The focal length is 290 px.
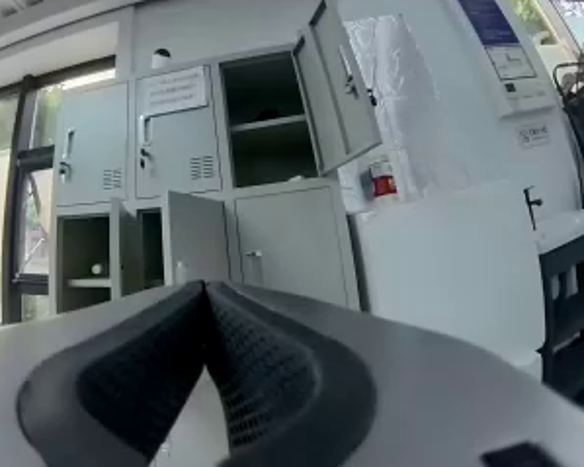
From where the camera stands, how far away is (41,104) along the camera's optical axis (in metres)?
1.518

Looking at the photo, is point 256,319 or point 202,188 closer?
point 256,319

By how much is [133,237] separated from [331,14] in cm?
80.6

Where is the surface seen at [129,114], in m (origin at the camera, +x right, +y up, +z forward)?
(-0.513, 0.365, 0.793)

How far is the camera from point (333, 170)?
0.831 m

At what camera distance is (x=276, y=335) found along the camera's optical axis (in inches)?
3.34

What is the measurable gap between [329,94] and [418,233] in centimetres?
42.8

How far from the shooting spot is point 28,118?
1.444 meters

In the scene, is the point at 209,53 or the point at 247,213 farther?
the point at 209,53

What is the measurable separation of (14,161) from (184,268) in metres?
1.879

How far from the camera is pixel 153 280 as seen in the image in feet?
2.817

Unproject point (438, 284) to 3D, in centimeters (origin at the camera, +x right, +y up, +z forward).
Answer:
(38.3, -14.4, 80.9)

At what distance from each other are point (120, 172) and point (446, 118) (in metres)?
1.089

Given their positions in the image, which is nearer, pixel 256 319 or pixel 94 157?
pixel 256 319

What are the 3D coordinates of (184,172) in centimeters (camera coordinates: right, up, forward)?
(-30.5, 16.6, 80.3)

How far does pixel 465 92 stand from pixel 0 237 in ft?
9.843

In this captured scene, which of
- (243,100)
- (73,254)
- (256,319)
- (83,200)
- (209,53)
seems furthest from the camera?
(209,53)

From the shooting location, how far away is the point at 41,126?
1.518m

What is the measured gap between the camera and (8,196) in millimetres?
1397

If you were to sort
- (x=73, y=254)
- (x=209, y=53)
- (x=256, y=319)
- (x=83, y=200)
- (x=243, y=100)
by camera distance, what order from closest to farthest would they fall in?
(x=256, y=319) → (x=83, y=200) → (x=73, y=254) → (x=243, y=100) → (x=209, y=53)

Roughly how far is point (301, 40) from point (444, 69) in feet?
3.273

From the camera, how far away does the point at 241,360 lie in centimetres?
10.0

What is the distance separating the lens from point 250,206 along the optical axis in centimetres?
81.5
